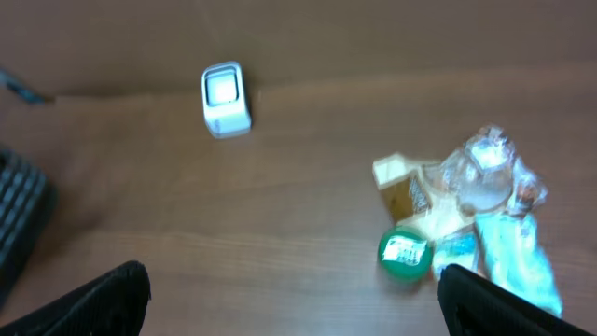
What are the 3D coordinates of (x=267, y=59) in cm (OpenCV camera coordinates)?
(-6.3, -23.6, 66.4)

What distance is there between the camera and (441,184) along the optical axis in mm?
484

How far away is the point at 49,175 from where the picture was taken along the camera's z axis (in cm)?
72.1

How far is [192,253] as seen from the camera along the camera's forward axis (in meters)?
0.54

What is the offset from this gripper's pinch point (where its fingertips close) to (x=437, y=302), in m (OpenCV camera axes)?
(0.197, 0.155, 0.325)

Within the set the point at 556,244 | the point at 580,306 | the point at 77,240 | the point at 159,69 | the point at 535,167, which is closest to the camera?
the point at 580,306

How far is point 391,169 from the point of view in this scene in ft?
1.68

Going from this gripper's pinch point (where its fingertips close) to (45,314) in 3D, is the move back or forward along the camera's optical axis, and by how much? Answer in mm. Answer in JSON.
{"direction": "back", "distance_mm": 34}

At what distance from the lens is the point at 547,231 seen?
0.44m

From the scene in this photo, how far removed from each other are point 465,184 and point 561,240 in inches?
5.58

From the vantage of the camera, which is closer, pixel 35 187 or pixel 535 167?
pixel 535 167

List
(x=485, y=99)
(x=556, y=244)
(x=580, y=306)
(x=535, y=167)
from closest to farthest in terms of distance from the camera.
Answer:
1. (x=580, y=306)
2. (x=556, y=244)
3. (x=535, y=167)
4. (x=485, y=99)

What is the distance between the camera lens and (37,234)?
2.056 ft

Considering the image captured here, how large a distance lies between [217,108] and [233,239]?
267mm

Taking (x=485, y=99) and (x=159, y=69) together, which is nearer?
(x=485, y=99)

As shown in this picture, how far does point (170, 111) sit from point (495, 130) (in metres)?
0.69

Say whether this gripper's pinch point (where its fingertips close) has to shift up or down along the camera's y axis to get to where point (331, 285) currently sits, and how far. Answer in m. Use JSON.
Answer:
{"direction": "down", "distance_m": 0.146}

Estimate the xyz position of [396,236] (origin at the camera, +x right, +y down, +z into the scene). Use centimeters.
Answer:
(13.1, 9.0, 39.2)

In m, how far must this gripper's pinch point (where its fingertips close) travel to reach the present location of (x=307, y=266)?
0.41

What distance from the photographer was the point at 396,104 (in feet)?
1.99

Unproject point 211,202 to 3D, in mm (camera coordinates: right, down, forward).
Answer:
(-164, 68, 585)

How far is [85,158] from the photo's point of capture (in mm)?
725

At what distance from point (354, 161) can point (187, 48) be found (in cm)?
44.3

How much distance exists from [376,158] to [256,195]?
0.23m

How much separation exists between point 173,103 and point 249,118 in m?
0.25

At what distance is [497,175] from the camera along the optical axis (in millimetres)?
463
